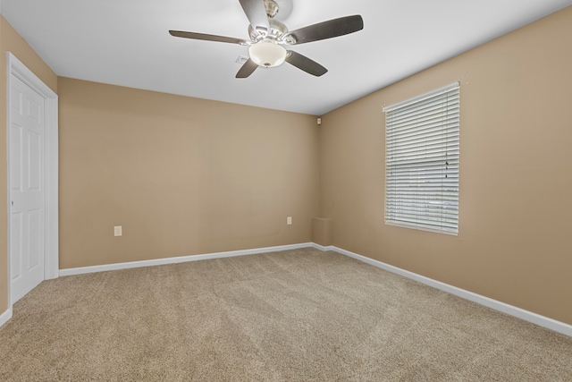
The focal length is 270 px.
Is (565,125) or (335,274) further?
(335,274)

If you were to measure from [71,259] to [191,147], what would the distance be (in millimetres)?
2035

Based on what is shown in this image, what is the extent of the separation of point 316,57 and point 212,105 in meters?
1.92

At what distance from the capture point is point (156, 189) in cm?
369

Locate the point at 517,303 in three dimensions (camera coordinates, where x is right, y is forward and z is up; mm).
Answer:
(1931, 2240, -941)

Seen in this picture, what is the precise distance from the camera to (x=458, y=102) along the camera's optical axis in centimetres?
267

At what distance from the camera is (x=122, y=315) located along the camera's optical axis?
2.24 m

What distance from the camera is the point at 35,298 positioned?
257 centimetres

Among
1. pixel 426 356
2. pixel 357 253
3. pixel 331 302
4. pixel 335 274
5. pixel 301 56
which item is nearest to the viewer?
pixel 426 356

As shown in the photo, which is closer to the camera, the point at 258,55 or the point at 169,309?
the point at 258,55

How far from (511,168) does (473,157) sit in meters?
0.33

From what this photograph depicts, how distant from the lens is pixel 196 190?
393 centimetres

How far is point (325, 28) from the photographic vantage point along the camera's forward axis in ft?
5.71

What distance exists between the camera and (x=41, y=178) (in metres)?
3.01

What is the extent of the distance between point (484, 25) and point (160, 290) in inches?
150

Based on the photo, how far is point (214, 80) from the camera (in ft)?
10.7

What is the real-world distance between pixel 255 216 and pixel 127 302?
220cm

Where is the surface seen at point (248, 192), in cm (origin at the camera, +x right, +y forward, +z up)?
(-60, 431, -3)

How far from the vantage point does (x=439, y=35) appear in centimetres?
230

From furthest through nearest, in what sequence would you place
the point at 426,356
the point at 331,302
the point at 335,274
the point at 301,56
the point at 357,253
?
the point at 357,253, the point at 335,274, the point at 331,302, the point at 301,56, the point at 426,356

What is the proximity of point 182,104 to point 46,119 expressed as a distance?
1.53m

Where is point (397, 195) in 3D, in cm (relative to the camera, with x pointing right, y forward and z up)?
(141, 339, -6)

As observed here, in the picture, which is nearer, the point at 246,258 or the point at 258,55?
the point at 258,55
